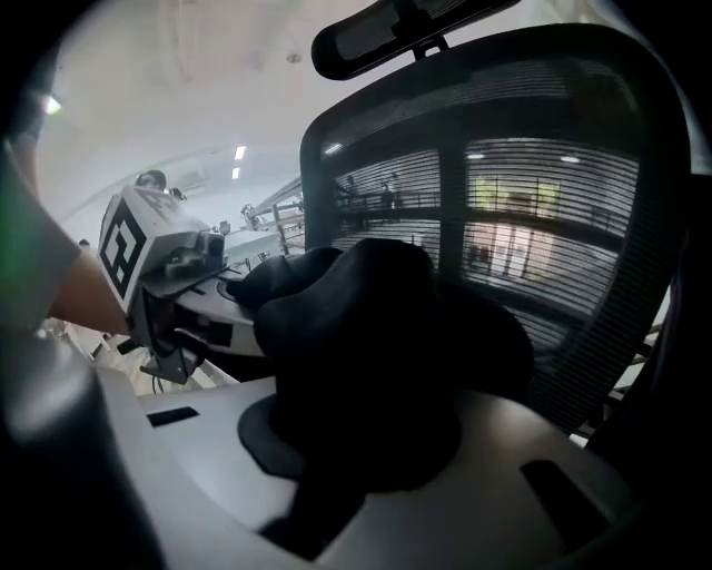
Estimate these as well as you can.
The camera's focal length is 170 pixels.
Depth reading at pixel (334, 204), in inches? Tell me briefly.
The range from the camera to pixel (334, 204) is 13.3 inches.
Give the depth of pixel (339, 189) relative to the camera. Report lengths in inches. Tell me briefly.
The camera sees pixel (339, 189) at a depth of 12.9 inches.
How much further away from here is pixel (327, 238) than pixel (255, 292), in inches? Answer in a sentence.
The offset in depth of pixel (327, 238) relative to pixel (255, 292) is 10.3 inches.
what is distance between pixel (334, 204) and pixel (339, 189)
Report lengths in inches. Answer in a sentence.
A string stretched from pixel (334, 204) to pixel (339, 189) would measure 1.3 inches.
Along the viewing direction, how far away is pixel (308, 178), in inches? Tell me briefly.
Measured from the camera, pixel (308, 178) is 12.2 inches away.
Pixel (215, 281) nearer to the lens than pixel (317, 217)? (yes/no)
Yes.
